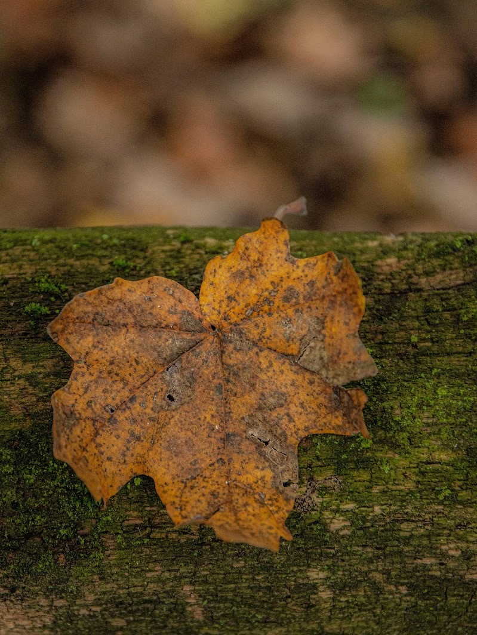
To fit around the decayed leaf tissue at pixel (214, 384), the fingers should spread four inches.
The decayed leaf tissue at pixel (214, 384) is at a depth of seven inches.
